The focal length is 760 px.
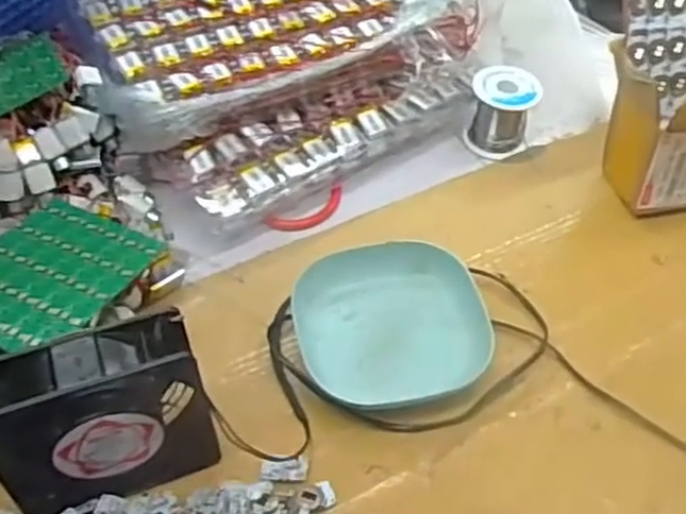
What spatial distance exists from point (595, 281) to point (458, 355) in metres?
0.15

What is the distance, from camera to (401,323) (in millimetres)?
574

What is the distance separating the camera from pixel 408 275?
596 mm

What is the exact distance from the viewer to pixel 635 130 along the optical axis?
644 mm

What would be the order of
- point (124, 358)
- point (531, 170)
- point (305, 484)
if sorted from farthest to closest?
point (531, 170) > point (305, 484) > point (124, 358)

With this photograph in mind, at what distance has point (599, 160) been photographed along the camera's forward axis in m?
0.71

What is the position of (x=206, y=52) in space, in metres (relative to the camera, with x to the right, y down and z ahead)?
(-0.118, -0.178, 0.668)

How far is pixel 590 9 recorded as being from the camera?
0.91m

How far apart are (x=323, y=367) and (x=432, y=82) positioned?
30.6 centimetres

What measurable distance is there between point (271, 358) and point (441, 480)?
0.491ft

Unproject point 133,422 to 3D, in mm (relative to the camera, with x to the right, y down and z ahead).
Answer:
(-119, 95, 434)

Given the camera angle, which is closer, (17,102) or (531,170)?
(17,102)

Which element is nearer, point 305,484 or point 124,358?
point 124,358

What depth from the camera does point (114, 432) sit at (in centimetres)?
43.3

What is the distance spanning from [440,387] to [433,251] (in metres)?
0.12

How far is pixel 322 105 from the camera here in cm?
69.3

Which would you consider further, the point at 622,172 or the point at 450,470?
the point at 622,172

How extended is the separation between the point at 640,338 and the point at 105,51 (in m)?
0.51

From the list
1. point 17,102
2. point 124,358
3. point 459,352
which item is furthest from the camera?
point 17,102

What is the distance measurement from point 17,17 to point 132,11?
0.14 m

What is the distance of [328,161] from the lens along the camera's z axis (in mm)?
649

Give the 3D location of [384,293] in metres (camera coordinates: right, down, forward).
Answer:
(0.033, 0.029, 0.589)

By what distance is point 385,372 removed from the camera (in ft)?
1.80
